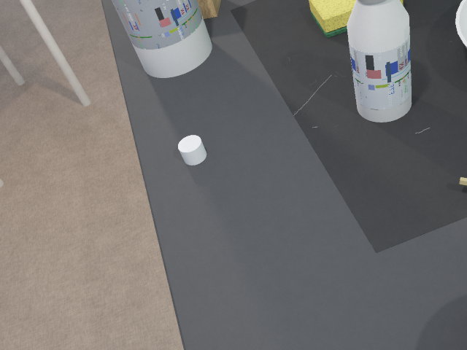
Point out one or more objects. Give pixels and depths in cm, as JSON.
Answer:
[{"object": "cap", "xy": [192, 150], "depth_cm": 48.8}]

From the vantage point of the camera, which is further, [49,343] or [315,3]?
[49,343]

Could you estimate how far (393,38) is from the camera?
411 millimetres

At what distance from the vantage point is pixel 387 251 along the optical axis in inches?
15.11

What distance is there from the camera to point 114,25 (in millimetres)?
737

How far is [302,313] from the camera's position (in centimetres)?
36.9

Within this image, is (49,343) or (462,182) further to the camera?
(49,343)

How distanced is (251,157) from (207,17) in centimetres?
27.2

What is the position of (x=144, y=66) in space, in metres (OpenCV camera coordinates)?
(-0.106, -0.128, 0.623)

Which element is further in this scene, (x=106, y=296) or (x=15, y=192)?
(x=15, y=192)

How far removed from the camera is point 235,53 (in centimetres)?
61.0

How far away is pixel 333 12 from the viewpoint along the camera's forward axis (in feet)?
1.857

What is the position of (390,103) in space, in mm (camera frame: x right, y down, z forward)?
(136, -62, 457)

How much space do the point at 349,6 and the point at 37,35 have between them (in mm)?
1903

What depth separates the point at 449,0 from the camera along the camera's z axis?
570 mm

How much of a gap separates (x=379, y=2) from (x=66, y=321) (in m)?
1.010

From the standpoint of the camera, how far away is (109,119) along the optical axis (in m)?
1.641

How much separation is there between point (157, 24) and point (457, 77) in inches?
12.02
